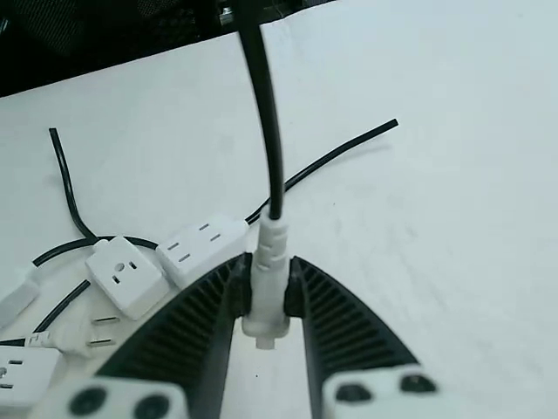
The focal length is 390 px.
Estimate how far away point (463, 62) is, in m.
0.343
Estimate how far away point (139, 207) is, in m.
0.297
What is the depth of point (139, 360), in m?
0.085
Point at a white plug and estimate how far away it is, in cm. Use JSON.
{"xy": [202, 246], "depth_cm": 24.1}
